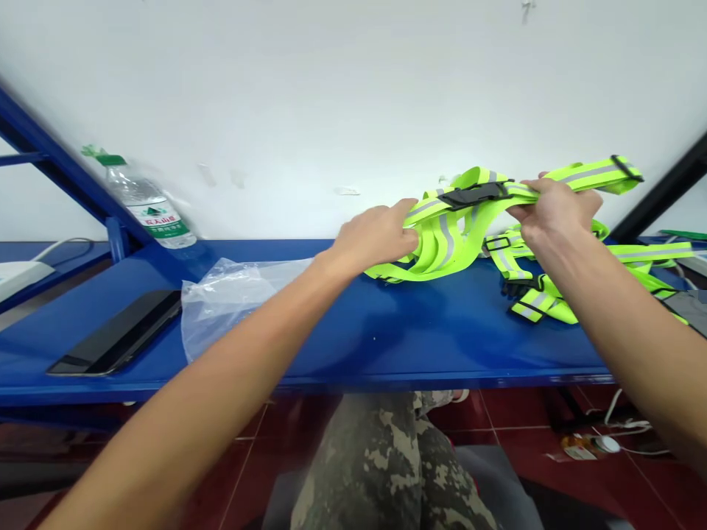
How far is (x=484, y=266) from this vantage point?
1.601ft

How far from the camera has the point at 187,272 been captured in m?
0.627

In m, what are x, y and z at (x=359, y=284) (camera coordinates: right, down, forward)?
(0.015, 0.052, 0.467)

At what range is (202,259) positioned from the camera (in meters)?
0.614

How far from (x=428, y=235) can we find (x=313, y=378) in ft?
1.215

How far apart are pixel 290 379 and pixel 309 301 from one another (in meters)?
0.317

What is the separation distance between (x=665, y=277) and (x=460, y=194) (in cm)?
54.8

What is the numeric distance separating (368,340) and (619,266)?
15.05 inches

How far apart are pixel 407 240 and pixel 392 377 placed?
329 millimetres

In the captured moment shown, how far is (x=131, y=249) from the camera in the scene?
619mm

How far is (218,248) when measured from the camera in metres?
0.611

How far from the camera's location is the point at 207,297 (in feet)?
1.263

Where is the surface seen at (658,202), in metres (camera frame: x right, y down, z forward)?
(0.650, -0.180, 0.397)

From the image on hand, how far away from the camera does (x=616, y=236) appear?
0.484 metres

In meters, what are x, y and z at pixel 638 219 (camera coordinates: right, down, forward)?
(0.648, -0.139, 0.431)

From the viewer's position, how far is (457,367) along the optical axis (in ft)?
1.287

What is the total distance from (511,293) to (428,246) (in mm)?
194

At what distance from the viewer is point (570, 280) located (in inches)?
7.50
